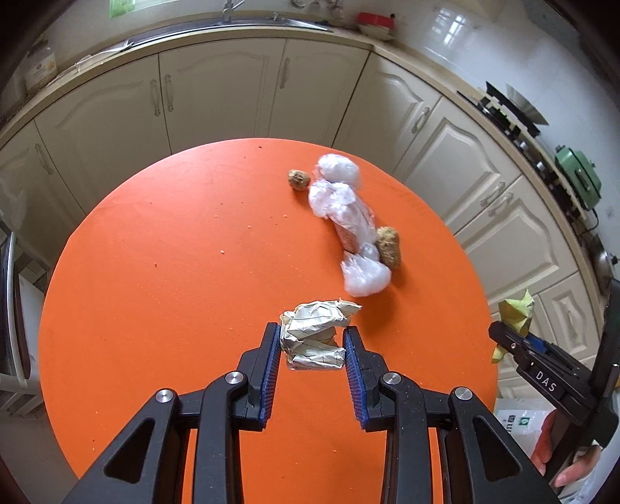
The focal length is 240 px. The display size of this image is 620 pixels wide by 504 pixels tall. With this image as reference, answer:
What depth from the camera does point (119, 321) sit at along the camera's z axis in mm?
176

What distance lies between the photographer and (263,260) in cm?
23.8

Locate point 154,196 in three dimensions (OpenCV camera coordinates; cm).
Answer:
(-19.1, -9.1, 24.0)

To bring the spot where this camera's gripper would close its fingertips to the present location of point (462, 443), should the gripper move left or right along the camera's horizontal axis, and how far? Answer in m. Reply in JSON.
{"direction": "right", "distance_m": 0.043}

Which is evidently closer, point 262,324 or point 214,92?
point 262,324

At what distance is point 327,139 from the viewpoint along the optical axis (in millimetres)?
1188

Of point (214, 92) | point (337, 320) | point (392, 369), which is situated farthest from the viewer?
point (214, 92)

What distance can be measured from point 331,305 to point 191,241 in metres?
0.177

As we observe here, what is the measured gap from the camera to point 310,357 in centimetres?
11.5

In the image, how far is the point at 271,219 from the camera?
0.853ft

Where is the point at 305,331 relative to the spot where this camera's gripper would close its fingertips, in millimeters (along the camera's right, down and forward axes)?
(-2, -4, -13)

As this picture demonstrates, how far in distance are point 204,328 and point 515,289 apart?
1071 millimetres

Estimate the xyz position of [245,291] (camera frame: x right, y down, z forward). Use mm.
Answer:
(-61, 20, 220)

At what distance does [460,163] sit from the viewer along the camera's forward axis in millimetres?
719

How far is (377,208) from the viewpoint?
30.4 centimetres

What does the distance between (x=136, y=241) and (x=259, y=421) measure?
24.2 centimetres

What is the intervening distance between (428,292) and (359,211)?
13.1cm

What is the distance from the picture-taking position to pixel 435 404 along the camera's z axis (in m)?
0.065

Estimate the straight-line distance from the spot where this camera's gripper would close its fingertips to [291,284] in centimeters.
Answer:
10.6

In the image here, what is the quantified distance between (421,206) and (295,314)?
290 mm

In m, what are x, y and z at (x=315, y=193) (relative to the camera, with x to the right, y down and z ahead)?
(0.006, -0.079, 0.238)

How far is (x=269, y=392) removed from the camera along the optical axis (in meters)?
0.077

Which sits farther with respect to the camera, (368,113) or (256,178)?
(368,113)

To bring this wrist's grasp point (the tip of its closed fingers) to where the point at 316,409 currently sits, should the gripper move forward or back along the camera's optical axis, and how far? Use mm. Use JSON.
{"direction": "forward", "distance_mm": 57}

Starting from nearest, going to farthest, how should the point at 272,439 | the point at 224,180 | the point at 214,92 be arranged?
the point at 272,439
the point at 224,180
the point at 214,92

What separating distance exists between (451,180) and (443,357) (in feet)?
2.709

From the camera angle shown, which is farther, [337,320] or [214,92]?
[214,92]
